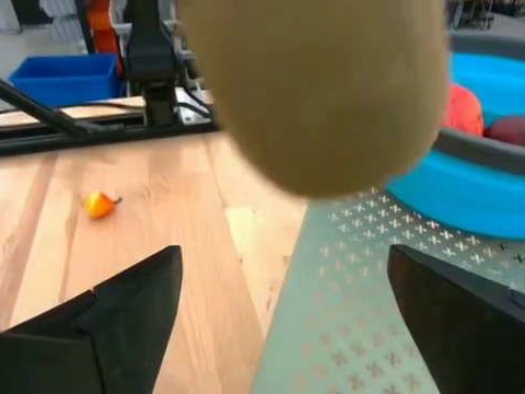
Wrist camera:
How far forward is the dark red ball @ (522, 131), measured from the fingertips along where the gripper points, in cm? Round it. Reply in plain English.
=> That'd be 14 cm.
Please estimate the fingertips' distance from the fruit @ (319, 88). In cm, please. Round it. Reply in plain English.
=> About 6 cm.
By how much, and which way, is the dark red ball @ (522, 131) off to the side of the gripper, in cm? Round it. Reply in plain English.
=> Close to 17 cm right.
